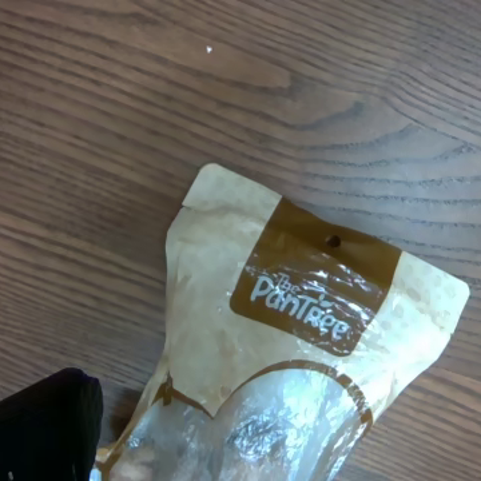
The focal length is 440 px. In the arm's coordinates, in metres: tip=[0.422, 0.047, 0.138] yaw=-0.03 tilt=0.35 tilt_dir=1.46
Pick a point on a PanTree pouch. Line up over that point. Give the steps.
PanTree pouch: pixel (311, 314)
Where the gripper would land: (295, 286)
Error right in the image ≈ 0.008 m
Error up in the image ≈ -0.015 m
Image right, in the arm's axes = (cos(yaw), sin(yaw)) = (cos(-0.03), sin(-0.03)) = (1.000, -0.030)
Image up, in the arm's axes = (-sin(yaw), cos(yaw)) = (0.030, 1.000)
Move = error right × image right + error up × image up = 0.008 × (1.000, -0.030) + (-0.015) × (0.030, 1.000) = (0.008, -0.015) m
Goal = tip + move = (0.422, 0.047) + (0.008, -0.015) = (0.430, 0.032) m
Distance to move = √(0.008² + (-0.015)²) = 0.017 m
Lined up before moving (within 0.02 m)? 0.017 < 0.02, so yes
